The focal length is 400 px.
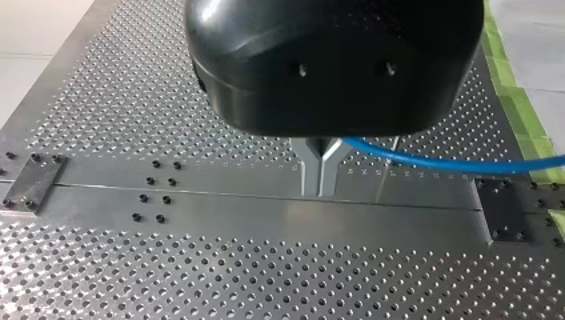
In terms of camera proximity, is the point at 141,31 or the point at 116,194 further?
the point at 141,31

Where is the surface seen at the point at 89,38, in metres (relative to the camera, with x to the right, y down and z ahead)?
(-0.378, -0.258, 0.780)

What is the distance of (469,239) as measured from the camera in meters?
0.507

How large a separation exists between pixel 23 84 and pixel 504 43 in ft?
2.904

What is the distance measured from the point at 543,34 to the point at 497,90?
24.6 centimetres

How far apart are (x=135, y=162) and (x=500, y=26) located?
0.752 m

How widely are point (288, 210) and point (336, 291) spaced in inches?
4.88

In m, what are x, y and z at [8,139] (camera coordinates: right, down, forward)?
(-0.417, -0.050, 0.607)

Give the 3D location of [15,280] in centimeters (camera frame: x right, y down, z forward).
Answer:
(-31.2, 12.4, 46.5)

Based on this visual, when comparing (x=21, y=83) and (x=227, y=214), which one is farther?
(x=21, y=83)

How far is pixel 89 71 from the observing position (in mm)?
714

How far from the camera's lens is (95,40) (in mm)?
774

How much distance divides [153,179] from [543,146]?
1.883 feet

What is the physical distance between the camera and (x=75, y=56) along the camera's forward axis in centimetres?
74.0

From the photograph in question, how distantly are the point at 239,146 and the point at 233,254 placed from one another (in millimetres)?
180

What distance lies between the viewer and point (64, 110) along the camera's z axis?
64.9 cm

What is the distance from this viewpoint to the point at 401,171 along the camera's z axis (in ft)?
1.896

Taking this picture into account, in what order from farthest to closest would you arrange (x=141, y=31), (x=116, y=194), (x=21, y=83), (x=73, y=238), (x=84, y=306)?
(x=141, y=31) → (x=21, y=83) → (x=116, y=194) → (x=73, y=238) → (x=84, y=306)

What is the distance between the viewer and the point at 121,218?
52.1cm

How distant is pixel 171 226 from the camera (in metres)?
0.514

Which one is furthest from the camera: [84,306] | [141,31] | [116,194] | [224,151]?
[141,31]

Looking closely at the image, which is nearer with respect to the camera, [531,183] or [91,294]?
[91,294]

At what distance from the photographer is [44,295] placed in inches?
17.90
